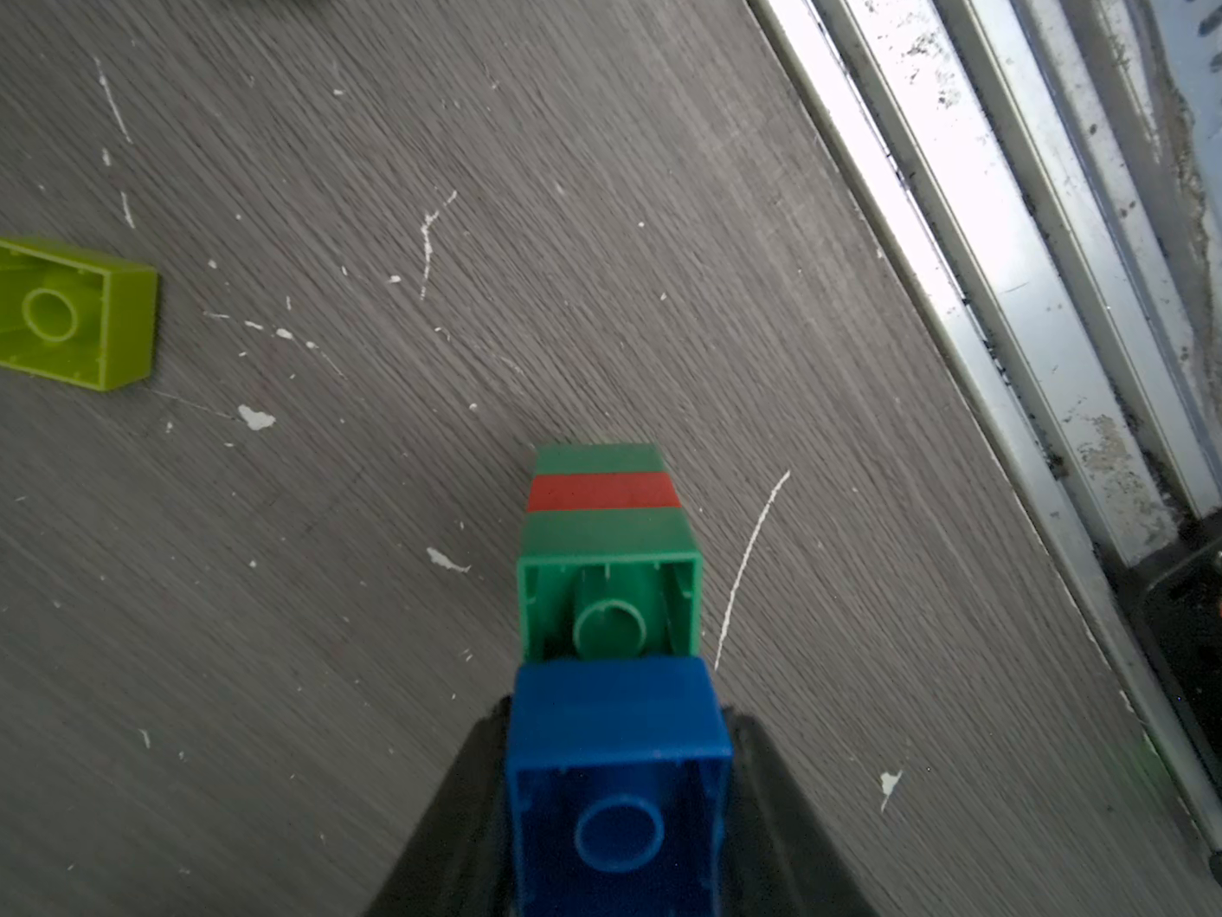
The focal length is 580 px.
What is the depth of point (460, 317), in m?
0.184
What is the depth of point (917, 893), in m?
0.262
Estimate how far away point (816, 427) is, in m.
0.202
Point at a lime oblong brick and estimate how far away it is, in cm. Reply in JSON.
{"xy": [69, 302], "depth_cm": 15.6}
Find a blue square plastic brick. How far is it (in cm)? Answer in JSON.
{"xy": [618, 750], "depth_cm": 7.8}
